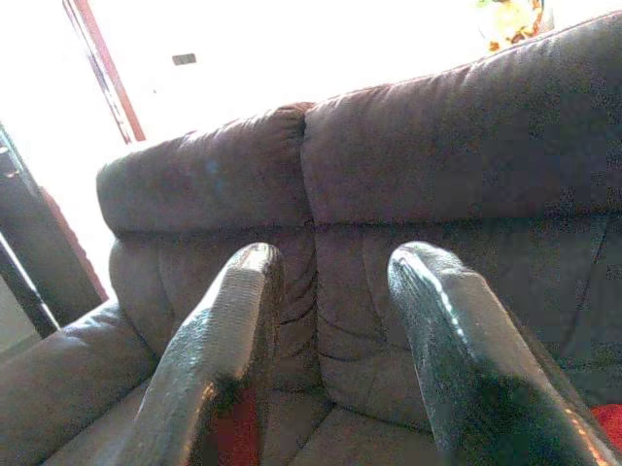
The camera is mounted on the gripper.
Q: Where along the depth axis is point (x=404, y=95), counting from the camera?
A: 51.7 centimetres.
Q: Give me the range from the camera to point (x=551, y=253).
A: 46.8 centimetres.
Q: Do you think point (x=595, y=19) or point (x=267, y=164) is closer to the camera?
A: Point (x=595, y=19).
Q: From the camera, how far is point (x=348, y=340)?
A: 66.0 centimetres.
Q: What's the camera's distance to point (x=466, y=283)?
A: 7.0 centimetres.
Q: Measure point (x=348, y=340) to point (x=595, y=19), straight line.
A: 52.7 centimetres.
